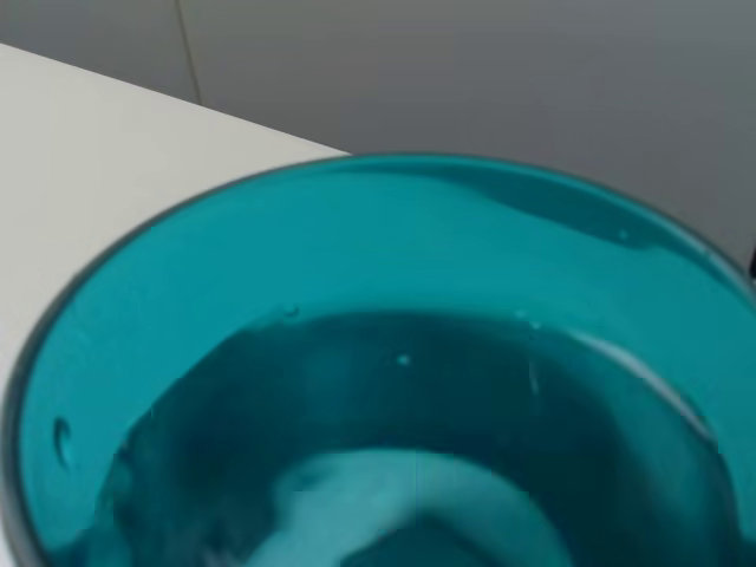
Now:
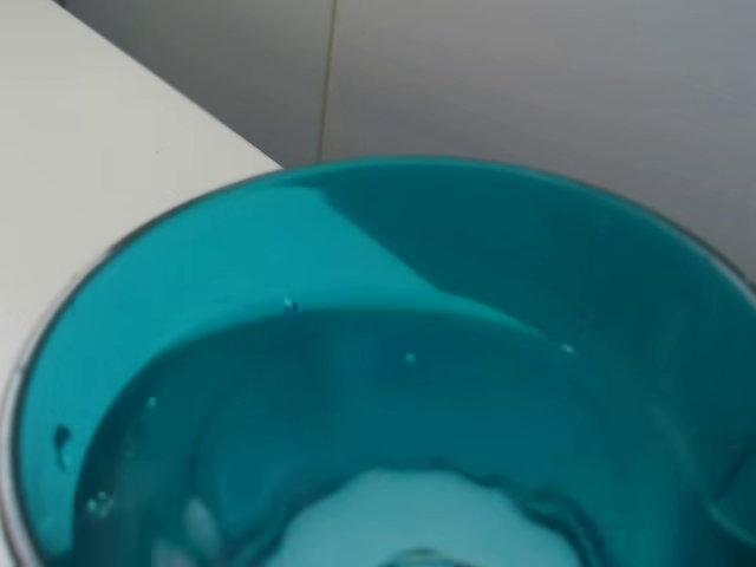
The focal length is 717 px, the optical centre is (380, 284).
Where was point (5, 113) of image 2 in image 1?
out of view
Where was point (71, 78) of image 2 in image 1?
out of view
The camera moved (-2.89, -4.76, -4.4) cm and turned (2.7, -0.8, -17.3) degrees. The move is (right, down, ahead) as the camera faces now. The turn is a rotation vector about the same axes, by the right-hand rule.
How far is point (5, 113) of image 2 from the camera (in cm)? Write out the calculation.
Match in image 1: out of view, so can't triangulate
Estimated depth ≈ 35.9 cm
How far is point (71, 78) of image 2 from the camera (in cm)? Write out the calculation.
Match in image 1: out of view, so can't triangulate
Estimated depth ≈ 39.7 cm
